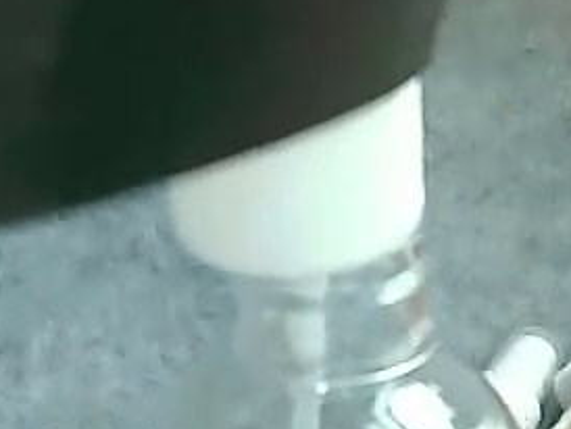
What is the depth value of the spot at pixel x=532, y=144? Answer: 35.2 centimetres
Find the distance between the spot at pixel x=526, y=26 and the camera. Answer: 40.8 centimetres
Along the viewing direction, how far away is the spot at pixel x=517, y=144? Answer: 35.3 centimetres
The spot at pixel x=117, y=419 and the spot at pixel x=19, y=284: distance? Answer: 6.6 centimetres
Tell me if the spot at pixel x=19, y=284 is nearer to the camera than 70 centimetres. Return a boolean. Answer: true
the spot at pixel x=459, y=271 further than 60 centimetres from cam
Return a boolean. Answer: false
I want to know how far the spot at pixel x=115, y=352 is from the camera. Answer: 29.3 centimetres
